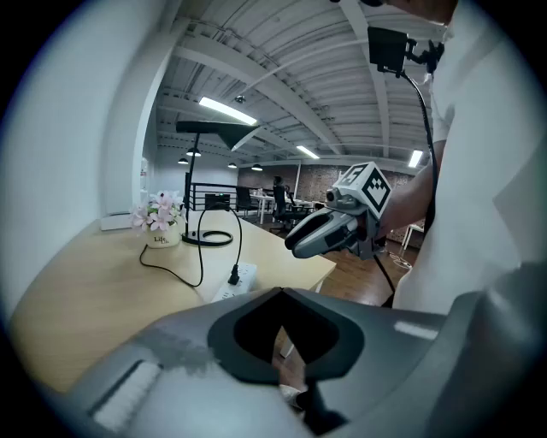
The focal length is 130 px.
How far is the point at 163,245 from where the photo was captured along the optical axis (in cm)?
37.6

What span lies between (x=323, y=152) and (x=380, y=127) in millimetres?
2276

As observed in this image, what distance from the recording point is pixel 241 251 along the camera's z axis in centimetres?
45.8

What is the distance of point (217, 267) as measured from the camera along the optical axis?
34.5 cm

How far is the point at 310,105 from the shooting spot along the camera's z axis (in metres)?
2.18

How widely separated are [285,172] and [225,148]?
2685 mm

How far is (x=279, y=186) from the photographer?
2.44 metres

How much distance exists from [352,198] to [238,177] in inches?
216.40

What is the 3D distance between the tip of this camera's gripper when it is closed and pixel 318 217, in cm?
14.9

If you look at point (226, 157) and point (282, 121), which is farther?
point (226, 157)

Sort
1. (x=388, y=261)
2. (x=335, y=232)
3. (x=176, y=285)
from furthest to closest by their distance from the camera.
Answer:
(x=388, y=261) → (x=176, y=285) → (x=335, y=232)

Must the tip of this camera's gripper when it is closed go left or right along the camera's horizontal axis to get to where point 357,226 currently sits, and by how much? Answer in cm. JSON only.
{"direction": "right", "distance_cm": 12.1}

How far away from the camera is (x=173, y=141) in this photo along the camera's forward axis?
3.78 metres

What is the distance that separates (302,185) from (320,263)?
473.2 cm

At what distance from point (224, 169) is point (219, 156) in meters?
0.57

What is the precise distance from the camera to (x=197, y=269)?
0.32 meters

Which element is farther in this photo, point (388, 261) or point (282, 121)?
point (282, 121)

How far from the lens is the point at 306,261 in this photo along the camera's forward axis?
447 millimetres

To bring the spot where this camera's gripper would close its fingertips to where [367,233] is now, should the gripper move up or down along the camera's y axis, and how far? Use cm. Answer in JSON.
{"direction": "up", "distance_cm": 3.4}

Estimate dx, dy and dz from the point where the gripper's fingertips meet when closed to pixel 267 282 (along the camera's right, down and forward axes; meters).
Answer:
(-0.027, 0.110, 0.210)

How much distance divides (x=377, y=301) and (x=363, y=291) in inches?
8.35

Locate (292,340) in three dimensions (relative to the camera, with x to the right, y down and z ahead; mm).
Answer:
(15, 102, 86)

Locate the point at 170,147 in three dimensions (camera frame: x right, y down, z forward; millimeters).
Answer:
(-4054, -2840, 3806)

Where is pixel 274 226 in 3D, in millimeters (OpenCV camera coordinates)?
(-10, 144, 3304)

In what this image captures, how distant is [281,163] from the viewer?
486.2 cm

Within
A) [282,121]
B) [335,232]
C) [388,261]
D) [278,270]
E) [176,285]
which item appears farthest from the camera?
[282,121]

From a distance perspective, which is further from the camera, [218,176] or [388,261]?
[218,176]
